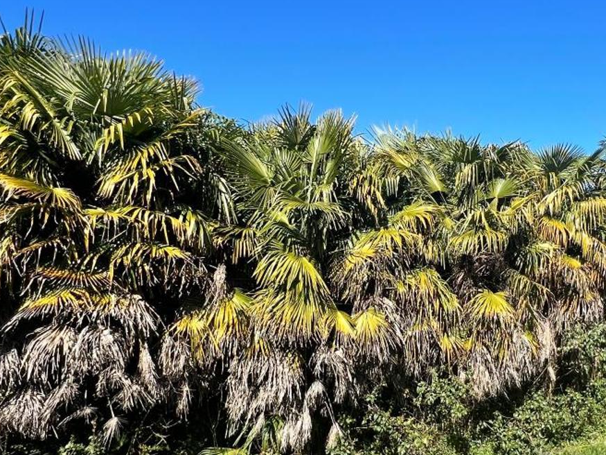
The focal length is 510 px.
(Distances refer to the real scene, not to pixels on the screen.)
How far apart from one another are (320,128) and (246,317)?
286 cm

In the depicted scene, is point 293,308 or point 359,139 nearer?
point 293,308

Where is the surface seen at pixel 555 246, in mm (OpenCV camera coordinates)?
(3783, 281, 6953)

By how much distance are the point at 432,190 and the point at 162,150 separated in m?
3.62

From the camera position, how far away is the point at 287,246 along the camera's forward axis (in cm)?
659

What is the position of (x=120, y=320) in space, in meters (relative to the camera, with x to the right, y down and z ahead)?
(-1.76, 1.03, 5.75)

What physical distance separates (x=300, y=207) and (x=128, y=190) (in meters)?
1.86

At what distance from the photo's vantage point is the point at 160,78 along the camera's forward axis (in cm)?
676

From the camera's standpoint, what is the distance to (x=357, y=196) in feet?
23.8

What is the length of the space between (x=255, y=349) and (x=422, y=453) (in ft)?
8.75

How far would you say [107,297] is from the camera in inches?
225

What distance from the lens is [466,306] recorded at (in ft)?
22.4

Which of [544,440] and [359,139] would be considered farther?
[359,139]

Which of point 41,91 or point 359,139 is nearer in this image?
point 41,91

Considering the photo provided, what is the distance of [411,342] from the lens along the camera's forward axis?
20.8ft

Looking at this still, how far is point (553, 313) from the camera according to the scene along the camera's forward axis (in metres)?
7.04

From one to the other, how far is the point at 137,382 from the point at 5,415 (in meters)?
1.13

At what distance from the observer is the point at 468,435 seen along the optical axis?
672 cm

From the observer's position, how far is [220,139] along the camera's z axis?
22.9 feet

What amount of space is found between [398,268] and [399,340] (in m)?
0.98

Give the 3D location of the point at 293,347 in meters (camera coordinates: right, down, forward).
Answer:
(-0.04, 1.47, 6.13)
